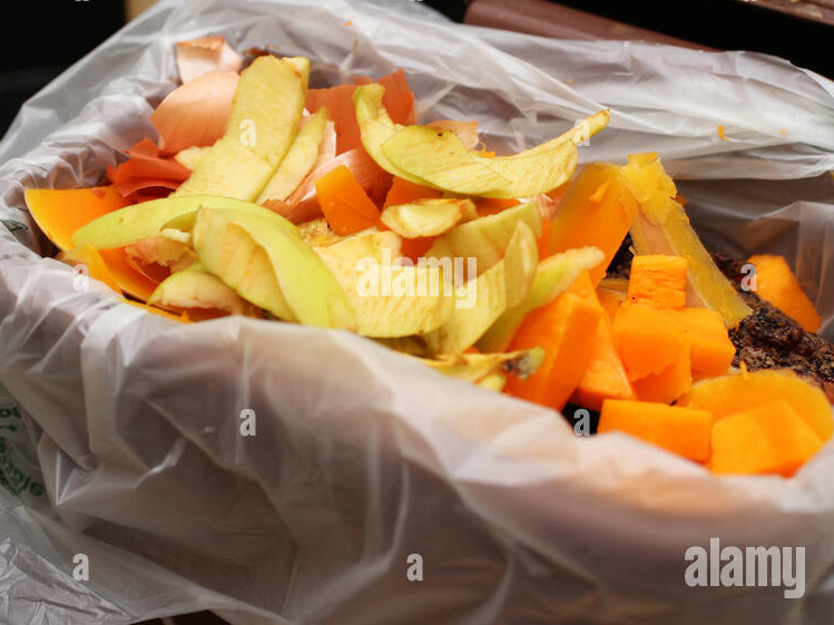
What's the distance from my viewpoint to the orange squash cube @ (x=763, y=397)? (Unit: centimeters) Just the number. 55.7
